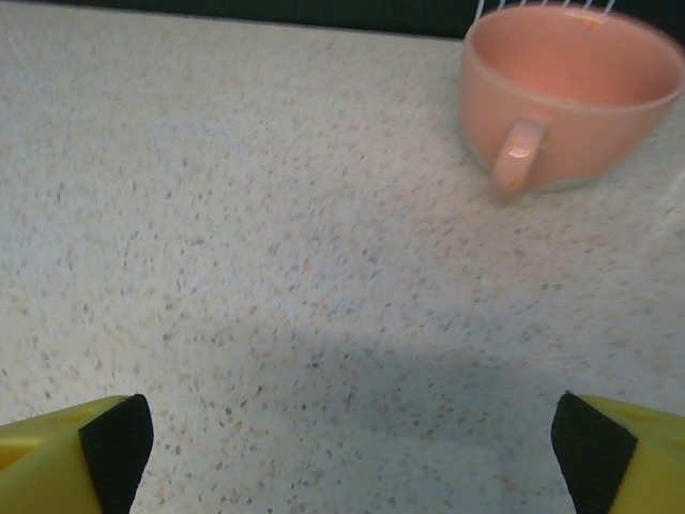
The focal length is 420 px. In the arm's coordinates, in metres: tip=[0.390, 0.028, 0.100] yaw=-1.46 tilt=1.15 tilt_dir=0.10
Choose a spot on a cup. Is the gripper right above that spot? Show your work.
Cup: pixel (567, 86)
Where the gripper would land: (343, 496)
Gap right in the picture ≈ 0.145 m
Gap up in the picture ≈ 0.225 m
Picture right, in the arm's axes = (cos(yaw), sin(yaw)) = (cos(-1.46), sin(-1.46)) = (0.111, -0.994)
Picture up, in the arm's axes = (-sin(yaw), cos(yaw)) = (0.994, 0.111)
Move = gap right × picture right + gap up × picture up = 0.145 × (0.111, -0.994) + 0.225 × (0.994, 0.111) = (0.240, -0.119) m
Target = tip + move = (0.390, 0.028) + (0.240, -0.119) = (0.630, -0.091) m
Distance to move = √(0.240² + (-0.119)²) = 0.268 m
Lined up (within 0.02 m)? 0.268 ≥ 0.02, so no
